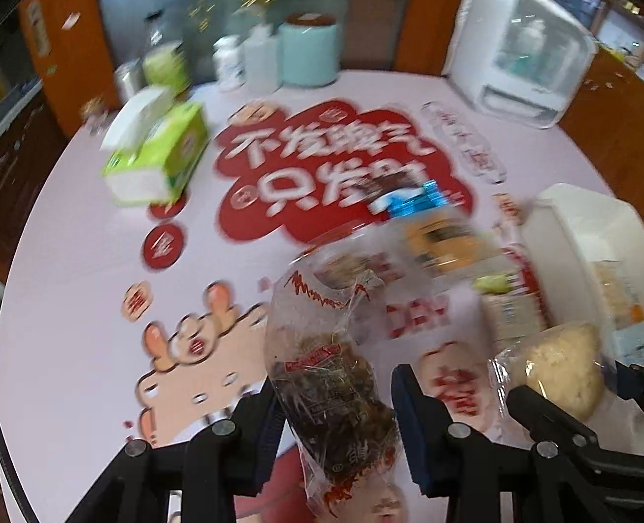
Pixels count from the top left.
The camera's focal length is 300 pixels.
Operator: Relative to the camera, is the teal canister at x=310, y=51 nearer than the green tissue box at x=157, y=159? Return a boolean.
Robot: false
Operator: distance from camera to the point at x=382, y=232? I need it in centimetres.
Robot: The point at x=382, y=232 sits about 29.0 centimeters away.
Operator: Compare the point at x=438, y=453 with the point at x=333, y=401: which one is closer to the camera?
Robot: The point at x=438, y=453, it seems.
Operator: Identify the one closer to the camera: the point at x=573, y=414 or the point at x=249, y=302.
Robot: the point at x=573, y=414
Operator: How distant is the teal canister at x=310, y=51 from the point at x=382, y=232? I need it in centimetres.
Robot: Somewhere around 36.9 centimeters.
Operator: what depth is the point at x=366, y=416 at
I need it in centimetres.
Robot: Around 9.3 centimeters.
